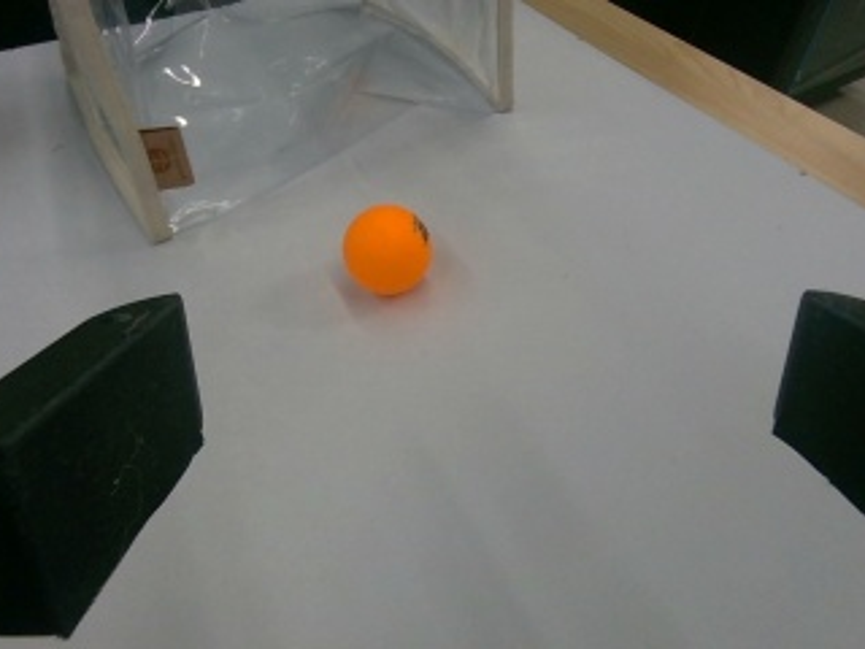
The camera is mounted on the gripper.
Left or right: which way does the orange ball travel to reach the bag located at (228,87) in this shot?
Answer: Left.
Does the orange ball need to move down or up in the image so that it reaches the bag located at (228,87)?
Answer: Up.
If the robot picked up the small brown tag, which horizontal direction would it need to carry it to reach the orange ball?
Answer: Right.
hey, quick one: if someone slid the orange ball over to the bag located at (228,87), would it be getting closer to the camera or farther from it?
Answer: Farther.
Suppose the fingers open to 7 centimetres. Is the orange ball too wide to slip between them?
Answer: No.
